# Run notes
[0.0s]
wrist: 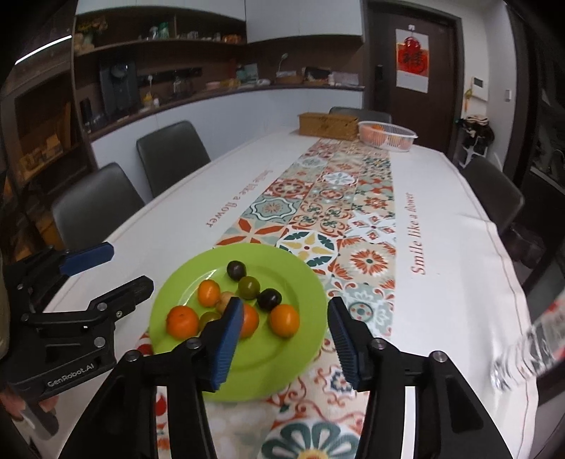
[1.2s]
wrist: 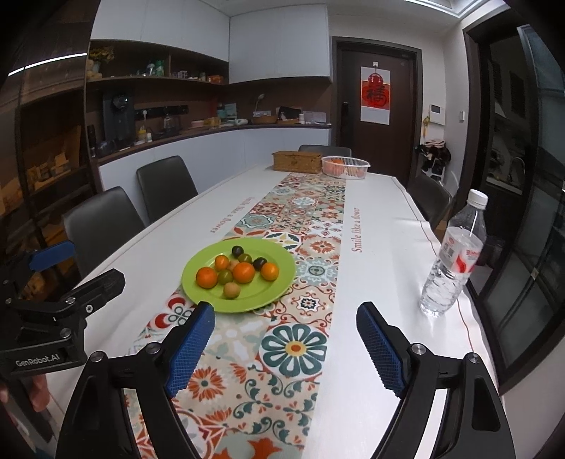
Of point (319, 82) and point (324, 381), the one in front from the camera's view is point (324, 381).
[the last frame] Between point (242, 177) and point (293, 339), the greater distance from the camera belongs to point (242, 177).
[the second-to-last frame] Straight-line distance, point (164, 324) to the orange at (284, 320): 14.6 centimetres.
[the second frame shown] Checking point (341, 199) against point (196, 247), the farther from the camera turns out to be point (341, 199).
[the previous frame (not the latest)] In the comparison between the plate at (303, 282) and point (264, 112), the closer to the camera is the plate at (303, 282).
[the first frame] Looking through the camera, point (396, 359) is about 6.7 centimetres away.
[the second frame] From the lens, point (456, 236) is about 23.7 centimetres away.
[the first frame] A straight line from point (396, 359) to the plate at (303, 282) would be 19.6 centimetres long.
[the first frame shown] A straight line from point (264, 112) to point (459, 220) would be 183.8 centimetres long.
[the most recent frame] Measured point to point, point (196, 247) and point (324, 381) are 41.2 centimetres apart.
